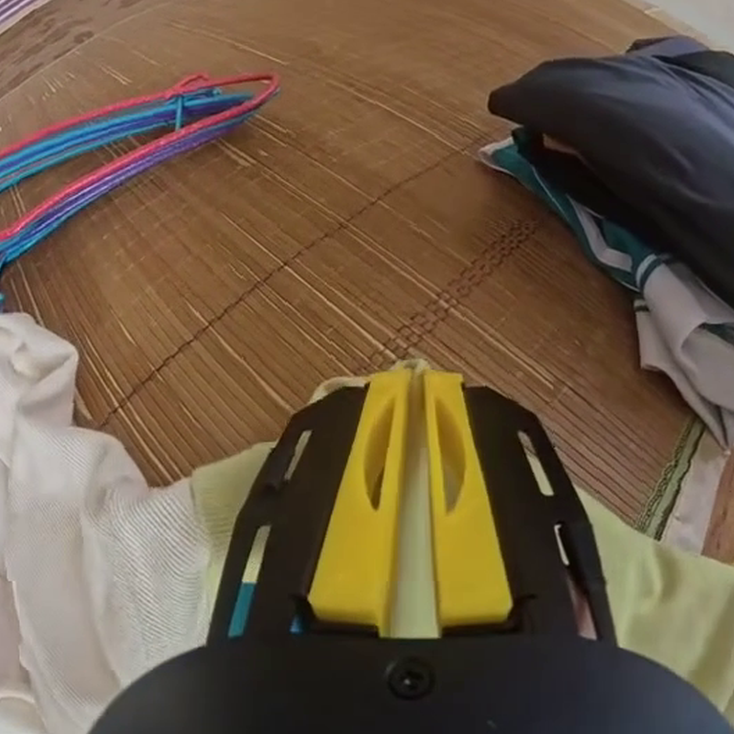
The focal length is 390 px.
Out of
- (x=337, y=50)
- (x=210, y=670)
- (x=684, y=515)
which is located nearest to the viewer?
(x=210, y=670)

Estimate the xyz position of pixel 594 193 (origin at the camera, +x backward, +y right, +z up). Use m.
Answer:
(-0.266, 0.181, 0.144)

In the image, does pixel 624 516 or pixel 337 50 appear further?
pixel 337 50

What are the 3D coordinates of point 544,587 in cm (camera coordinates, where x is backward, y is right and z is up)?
(-5.9, 3.1, -4.0)

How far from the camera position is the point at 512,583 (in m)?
0.061

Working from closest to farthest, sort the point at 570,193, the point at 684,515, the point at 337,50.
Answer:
the point at 684,515
the point at 570,193
the point at 337,50

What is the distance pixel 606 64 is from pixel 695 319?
0.215 metres

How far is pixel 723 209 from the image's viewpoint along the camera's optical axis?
0.581 feet

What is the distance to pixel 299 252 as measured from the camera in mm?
297

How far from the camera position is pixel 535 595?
58 millimetres

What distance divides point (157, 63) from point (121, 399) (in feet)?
1.815

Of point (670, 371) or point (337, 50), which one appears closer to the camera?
point (670, 371)

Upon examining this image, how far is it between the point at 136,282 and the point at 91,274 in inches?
2.24

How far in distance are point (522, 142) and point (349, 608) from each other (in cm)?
35.9

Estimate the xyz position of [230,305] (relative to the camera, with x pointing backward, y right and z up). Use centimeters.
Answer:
(-27.9, -10.1, 4.5)

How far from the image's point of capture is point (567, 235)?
30.7 centimetres

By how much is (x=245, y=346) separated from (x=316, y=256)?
8.8 cm

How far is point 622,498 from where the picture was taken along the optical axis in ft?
0.701

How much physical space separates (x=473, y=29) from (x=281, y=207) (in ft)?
1.666

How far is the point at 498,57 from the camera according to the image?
1.461 feet

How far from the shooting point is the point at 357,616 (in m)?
0.061

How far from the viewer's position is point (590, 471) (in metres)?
0.223

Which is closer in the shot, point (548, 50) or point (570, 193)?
point (570, 193)
